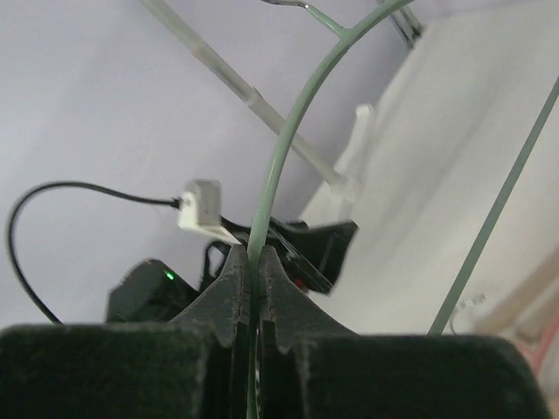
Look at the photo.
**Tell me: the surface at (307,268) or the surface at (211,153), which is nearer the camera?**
surface at (307,268)

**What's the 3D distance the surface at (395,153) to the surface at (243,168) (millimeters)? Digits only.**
282

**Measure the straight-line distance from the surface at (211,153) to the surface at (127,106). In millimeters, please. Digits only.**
167

